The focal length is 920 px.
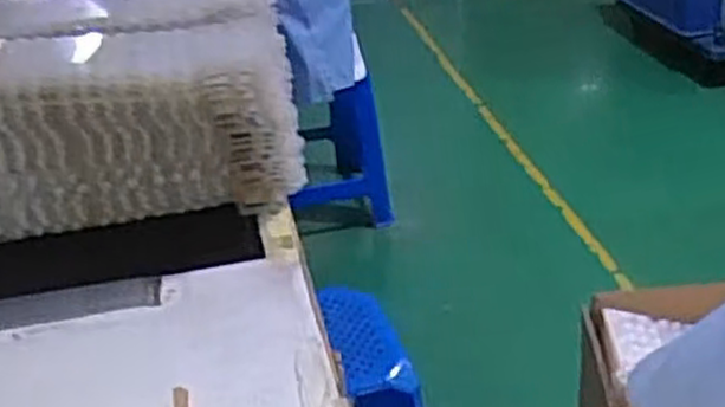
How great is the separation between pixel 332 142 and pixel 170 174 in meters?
1.88

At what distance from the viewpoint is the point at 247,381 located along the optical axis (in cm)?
79.8

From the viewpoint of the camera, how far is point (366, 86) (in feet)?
7.74

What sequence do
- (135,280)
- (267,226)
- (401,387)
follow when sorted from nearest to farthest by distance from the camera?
(135,280)
(267,226)
(401,387)

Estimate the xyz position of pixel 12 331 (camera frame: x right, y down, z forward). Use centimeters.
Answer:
(-32.2, 11.8, 87.4)

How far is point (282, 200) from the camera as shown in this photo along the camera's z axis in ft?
3.40

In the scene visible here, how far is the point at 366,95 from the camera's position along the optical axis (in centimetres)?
236.8

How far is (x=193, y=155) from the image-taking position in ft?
3.29

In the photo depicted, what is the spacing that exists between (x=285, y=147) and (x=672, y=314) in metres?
0.60

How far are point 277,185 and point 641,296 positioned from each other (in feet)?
1.76

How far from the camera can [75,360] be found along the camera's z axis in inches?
32.51

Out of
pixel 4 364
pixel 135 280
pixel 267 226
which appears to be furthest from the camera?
pixel 267 226

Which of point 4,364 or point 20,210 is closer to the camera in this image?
point 4,364

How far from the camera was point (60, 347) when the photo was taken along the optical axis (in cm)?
85.2

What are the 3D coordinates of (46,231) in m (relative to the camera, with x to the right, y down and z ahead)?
(-0.336, 0.029, 1.007)

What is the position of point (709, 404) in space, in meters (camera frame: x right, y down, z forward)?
(0.122, 0.070, 0.316)

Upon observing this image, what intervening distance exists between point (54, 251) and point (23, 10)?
0.32m

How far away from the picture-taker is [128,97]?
0.94m

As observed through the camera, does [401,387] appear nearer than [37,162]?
No

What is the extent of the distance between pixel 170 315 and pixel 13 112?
26.3 cm

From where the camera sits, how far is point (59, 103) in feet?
3.09

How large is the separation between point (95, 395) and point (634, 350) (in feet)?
2.34

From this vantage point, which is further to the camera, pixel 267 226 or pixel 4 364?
pixel 267 226
